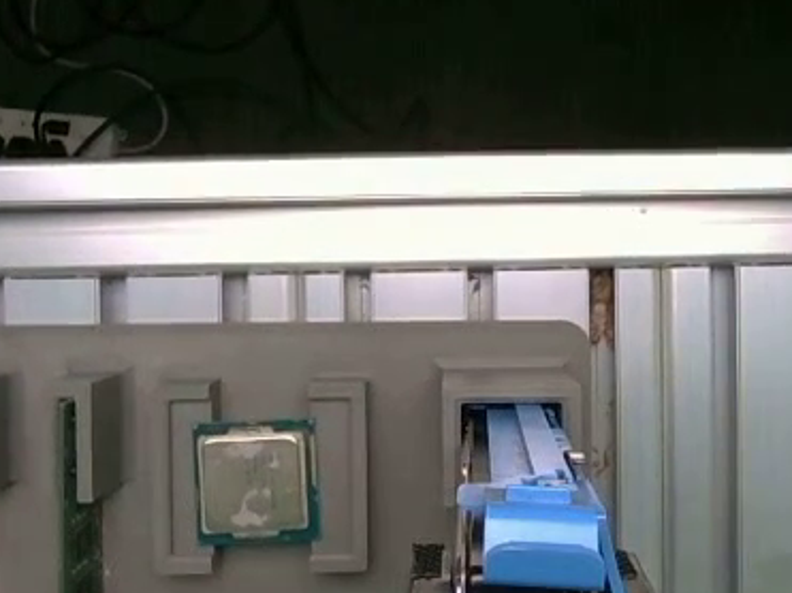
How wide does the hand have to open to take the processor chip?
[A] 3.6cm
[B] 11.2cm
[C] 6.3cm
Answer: [A] 3.6cm
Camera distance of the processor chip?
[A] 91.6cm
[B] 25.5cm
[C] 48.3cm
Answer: [B] 25.5cm
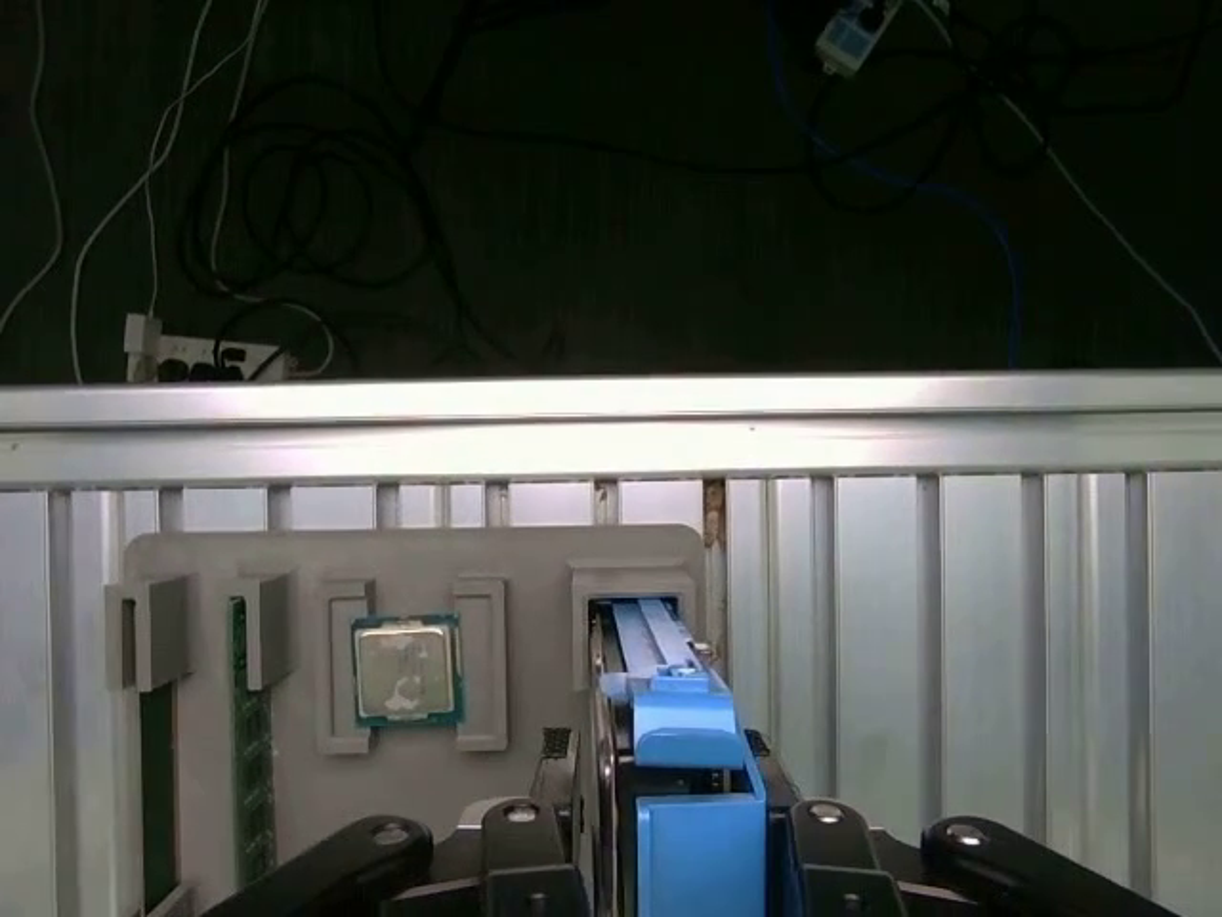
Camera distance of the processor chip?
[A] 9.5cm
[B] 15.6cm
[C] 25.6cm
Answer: [C] 25.6cm
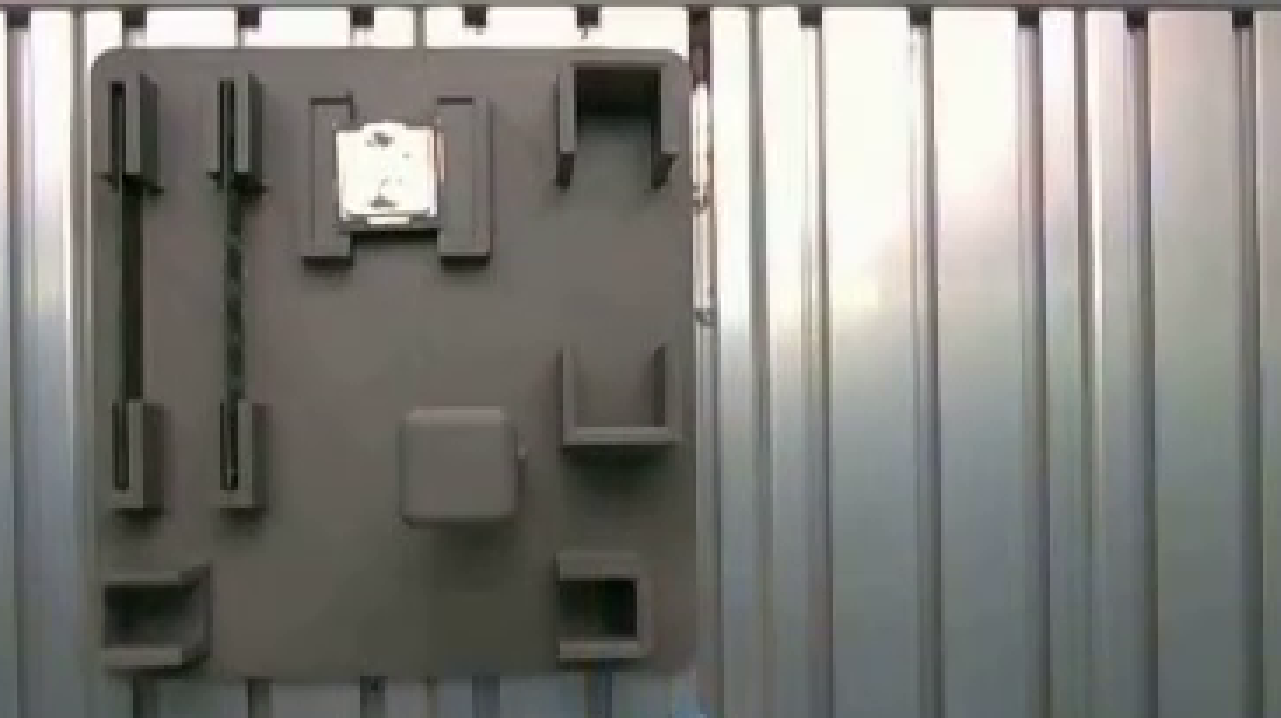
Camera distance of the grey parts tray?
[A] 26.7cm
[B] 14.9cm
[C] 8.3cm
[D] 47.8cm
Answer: [D] 47.8cm
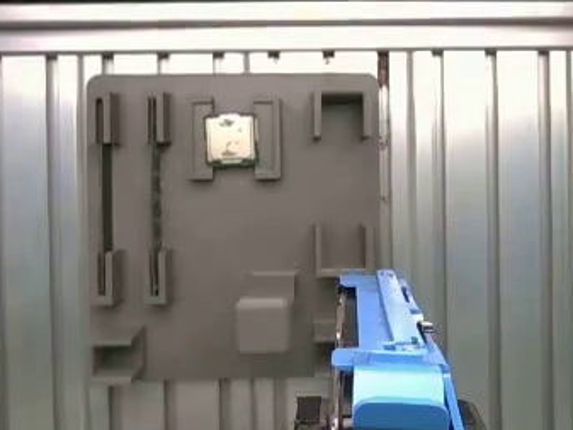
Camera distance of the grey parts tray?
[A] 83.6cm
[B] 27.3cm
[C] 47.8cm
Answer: [C] 47.8cm
